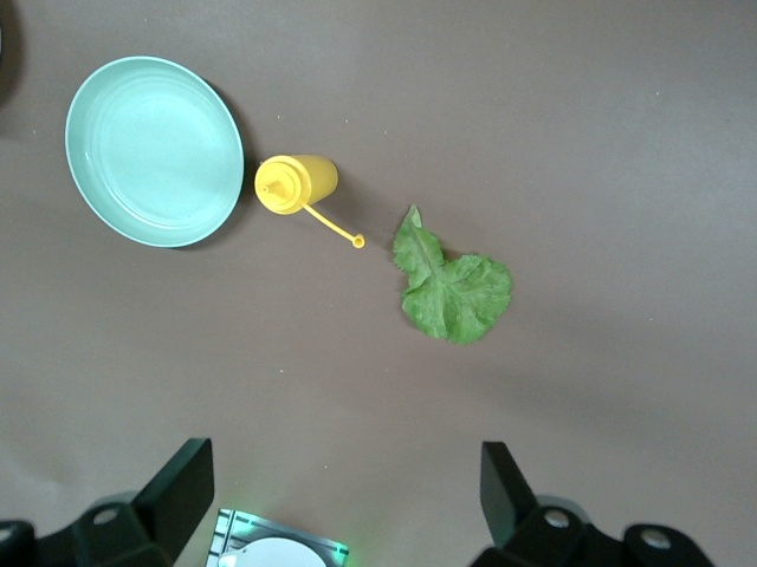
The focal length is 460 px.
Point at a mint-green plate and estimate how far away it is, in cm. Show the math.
Location: (154, 144)
Endpoints: (84, 81), (223, 220)
Size in the image = √((223 − 84)² + (220 − 81)²) = 197 px
Actual size ≈ 19.8 cm
Depth = focal length × actual size / size in the image = 460 × 19.8 / 197 = 46.2 cm
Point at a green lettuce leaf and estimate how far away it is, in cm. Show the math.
Location: (455, 300)
Endpoints: (394, 252), (496, 320)
Size in the image = √((496 − 394)² + (320 − 252)²) = 123 px
Actual size ≈ 14.2 cm
Depth = focal length × actual size / size in the image = 460 × 14.2 / 123 = 53.1 cm
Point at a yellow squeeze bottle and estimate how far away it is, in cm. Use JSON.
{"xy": [290, 182], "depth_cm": 36.2}
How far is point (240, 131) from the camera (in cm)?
50.1
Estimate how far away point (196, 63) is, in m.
0.484
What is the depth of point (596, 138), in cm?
47.5
